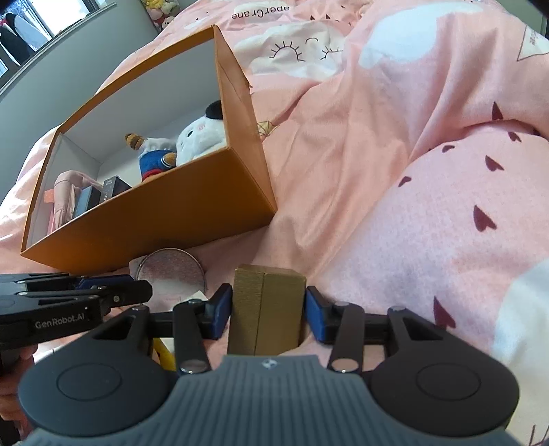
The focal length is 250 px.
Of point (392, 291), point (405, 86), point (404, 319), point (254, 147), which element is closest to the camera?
point (404, 319)

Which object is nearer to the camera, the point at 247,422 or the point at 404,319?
the point at 247,422

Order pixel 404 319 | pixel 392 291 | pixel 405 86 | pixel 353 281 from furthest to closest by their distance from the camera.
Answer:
1. pixel 405 86
2. pixel 353 281
3. pixel 392 291
4. pixel 404 319

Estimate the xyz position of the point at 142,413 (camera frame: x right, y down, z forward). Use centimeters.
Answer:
(-2.6, 3.7, 3.8)

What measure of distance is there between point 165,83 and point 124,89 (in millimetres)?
60

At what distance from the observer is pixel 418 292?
9.4cm

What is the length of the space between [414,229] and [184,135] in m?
0.222

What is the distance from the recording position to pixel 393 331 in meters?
0.071

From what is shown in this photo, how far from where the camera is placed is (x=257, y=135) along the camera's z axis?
0.271 metres

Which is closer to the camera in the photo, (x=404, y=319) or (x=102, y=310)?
(x=404, y=319)

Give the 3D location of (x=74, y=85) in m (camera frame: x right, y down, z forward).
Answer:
(-1.234, -0.924, 1.075)

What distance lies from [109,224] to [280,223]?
0.484ft

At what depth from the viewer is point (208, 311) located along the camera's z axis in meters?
0.099

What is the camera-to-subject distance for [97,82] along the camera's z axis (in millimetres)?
1233

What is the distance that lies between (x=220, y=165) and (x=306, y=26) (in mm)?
371

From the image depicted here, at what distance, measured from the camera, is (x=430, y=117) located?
153 millimetres

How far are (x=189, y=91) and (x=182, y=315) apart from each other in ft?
1.072

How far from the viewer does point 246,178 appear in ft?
0.568

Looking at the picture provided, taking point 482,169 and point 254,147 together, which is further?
point 254,147

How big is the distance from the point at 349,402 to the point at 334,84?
1.100ft

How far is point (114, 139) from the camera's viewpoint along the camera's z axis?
34.9 centimetres

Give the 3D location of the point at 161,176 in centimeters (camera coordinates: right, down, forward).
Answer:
(-7.0, -3.5, 15.3)

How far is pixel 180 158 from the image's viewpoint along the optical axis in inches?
9.13
